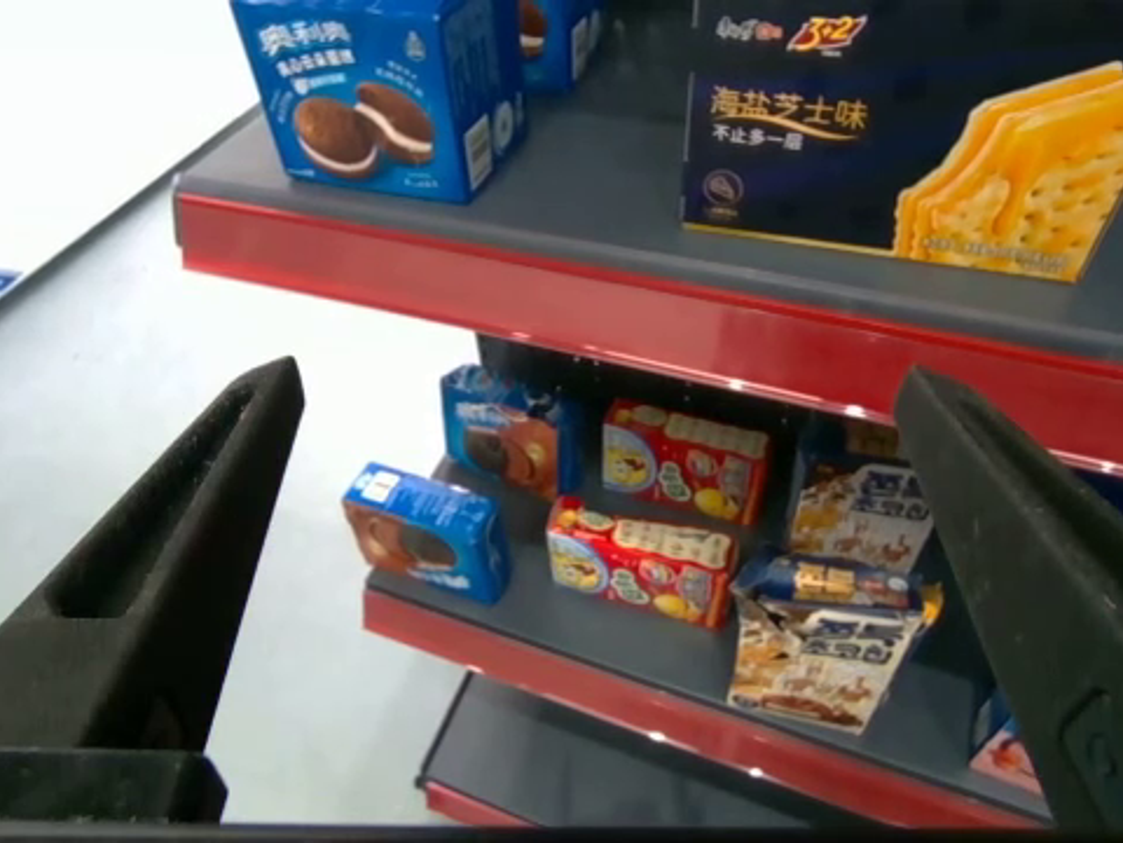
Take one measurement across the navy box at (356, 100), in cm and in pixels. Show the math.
Real size: about 12.4 cm
Endpoints: (263, 100), (522, 100)
Size in the image = 522 - 263 = 259 px
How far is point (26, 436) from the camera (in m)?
1.419
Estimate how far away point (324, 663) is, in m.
1.126
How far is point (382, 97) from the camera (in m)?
0.335
